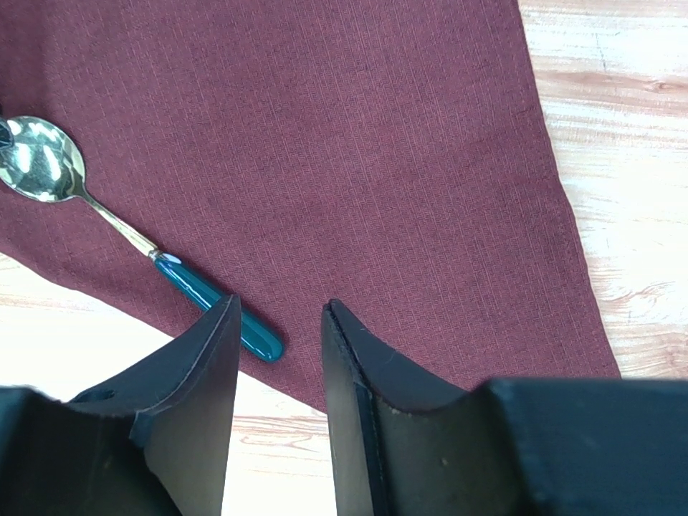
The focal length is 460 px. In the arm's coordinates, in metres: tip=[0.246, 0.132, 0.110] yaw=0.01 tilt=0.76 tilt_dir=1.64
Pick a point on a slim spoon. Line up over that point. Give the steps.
Slim spoon: at (39, 167)
Where the gripper would land: (293, 266)
Gap right in the image: about -0.132 m
Gap up in the image: about 0.054 m
Image right, in the arm's axes = (cos(yaw), sin(yaw)) = (cos(0.01), sin(0.01)) = (1.000, 0.010)
Image up, in the arm's axes = (-sin(yaw), cos(yaw)) = (-0.010, 1.000)
Move = gap right * image right + gap up * image up = -0.132 * (1.000, 0.010) + 0.054 * (-0.010, 1.000) = (-0.133, 0.053) m
Target = tip + move = (0.246, 0.132) + (-0.133, 0.053) = (0.113, 0.185) m
Length of the move = sqrt((-0.133)^2 + 0.053^2) = 0.143 m
Lined up to begin with (within 0.02 m)? 0.143 >= 0.02, so no
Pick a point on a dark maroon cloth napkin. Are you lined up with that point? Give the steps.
Dark maroon cloth napkin: at (310, 135)
Where the gripper would land: (293, 266)
Gap right in the image: about 0.010 m
Gap up in the image: about 0.068 m
Image right, in the arm's axes = (cos(yaw), sin(yaw)) = (cos(0.01), sin(0.01)) = (1.000, 0.010)
Image up, in the arm's axes = (-sin(yaw), cos(yaw)) = (-0.010, 1.000)
Move = gap right * image right + gap up * image up = 0.010 * (1.000, 0.010) + 0.068 * (-0.010, 1.000) = (0.009, 0.068) m
Target = tip + move = (0.246, 0.132) + (0.009, 0.068) = (0.255, 0.200) m
Length of the move = sqrt(0.009^2 + 0.068^2) = 0.069 m
Lined up (within 0.02 m)? 0.069 >= 0.02, so no
